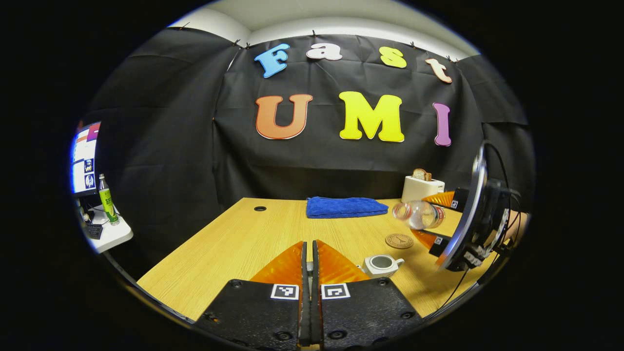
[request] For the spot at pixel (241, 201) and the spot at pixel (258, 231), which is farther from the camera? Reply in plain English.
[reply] Of the two, the spot at pixel (241, 201) and the spot at pixel (258, 231), the farther is the spot at pixel (241, 201).
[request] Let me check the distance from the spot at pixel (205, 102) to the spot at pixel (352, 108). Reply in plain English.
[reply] Between the spot at pixel (205, 102) and the spot at pixel (352, 108), the distance is 78.1 cm.
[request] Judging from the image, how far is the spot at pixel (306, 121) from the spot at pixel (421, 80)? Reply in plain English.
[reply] The direct distance between the spot at pixel (306, 121) and the spot at pixel (421, 80) works out to 79.2 cm.
